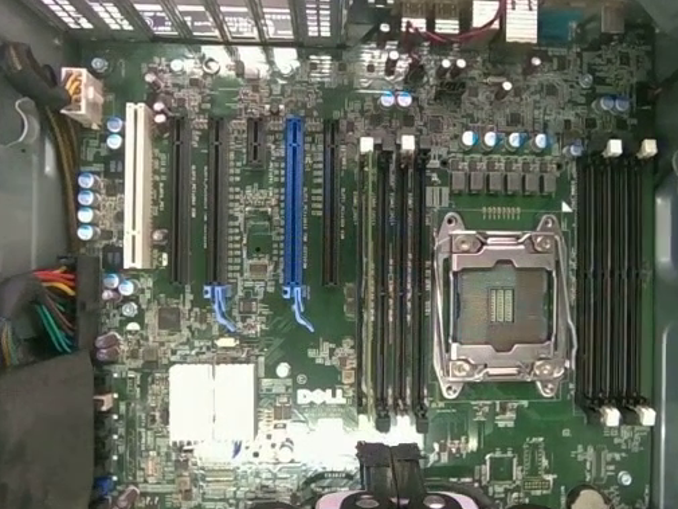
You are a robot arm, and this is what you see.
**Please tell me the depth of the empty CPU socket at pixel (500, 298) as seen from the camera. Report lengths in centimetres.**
29.4

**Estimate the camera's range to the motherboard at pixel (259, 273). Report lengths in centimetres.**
29.5

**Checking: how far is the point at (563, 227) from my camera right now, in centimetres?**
29.8

